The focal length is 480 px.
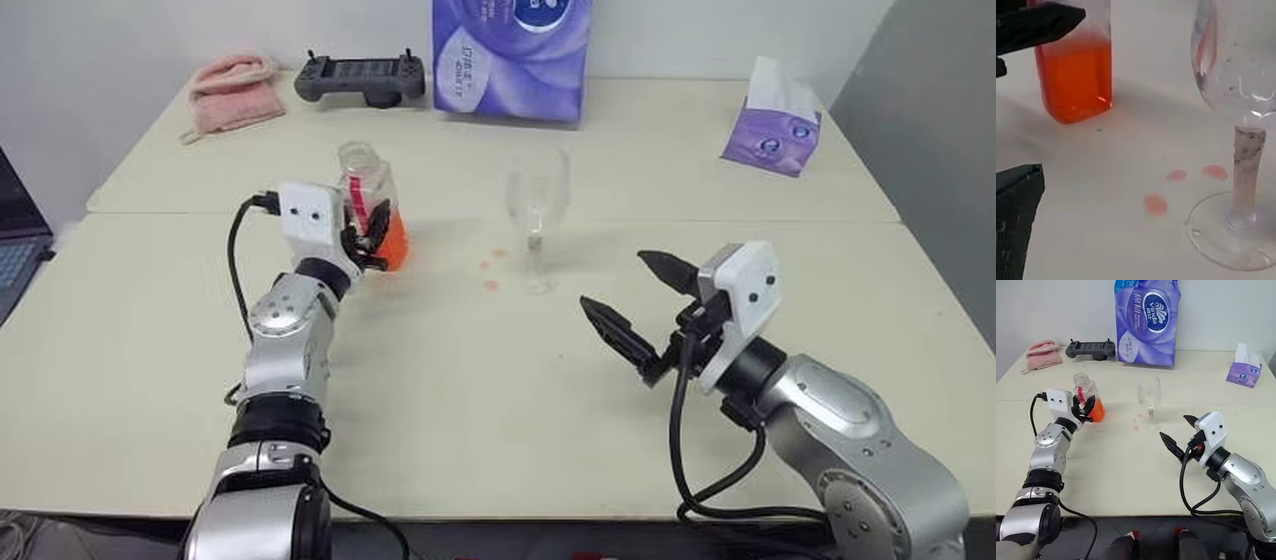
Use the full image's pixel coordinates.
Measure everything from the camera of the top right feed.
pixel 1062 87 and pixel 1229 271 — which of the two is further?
pixel 1062 87

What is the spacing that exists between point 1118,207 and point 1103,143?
0.081m

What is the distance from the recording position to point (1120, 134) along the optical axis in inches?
16.01

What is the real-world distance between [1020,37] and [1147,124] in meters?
0.131

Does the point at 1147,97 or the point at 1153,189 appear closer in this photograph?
the point at 1153,189

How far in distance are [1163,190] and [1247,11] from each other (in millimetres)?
163

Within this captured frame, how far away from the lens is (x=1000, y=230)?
79 millimetres

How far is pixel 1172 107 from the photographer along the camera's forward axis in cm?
44.1

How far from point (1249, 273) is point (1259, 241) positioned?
2.6 cm

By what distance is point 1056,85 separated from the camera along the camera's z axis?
399 mm

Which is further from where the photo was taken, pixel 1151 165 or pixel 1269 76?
pixel 1151 165

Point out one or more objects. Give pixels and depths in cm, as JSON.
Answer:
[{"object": "orange-red drink", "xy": [1076, 80], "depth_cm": 40.4}]

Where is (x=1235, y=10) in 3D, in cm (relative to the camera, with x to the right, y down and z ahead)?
(4.5, -5.9, 21.4)

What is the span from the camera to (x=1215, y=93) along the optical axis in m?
0.244

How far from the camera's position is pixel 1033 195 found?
0.096 m

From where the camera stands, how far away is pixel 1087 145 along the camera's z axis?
15.52 inches

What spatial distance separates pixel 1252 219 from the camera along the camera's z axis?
312mm

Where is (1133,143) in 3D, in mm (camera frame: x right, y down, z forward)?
(-2, 3, 393)
